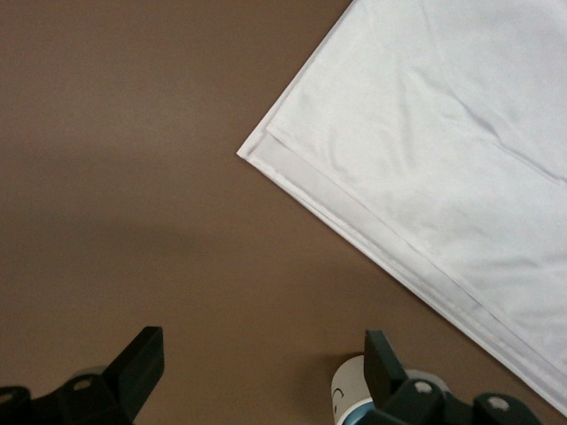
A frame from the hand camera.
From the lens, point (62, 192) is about 40.2 centimeters away.
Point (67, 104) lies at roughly 38.7 centimeters from the camera.
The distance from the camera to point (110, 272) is 41.3 centimeters.
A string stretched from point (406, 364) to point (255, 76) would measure 37.7 centimeters.
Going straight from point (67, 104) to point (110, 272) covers 20.0 centimeters.
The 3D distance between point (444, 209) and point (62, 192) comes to 44.0 centimeters.
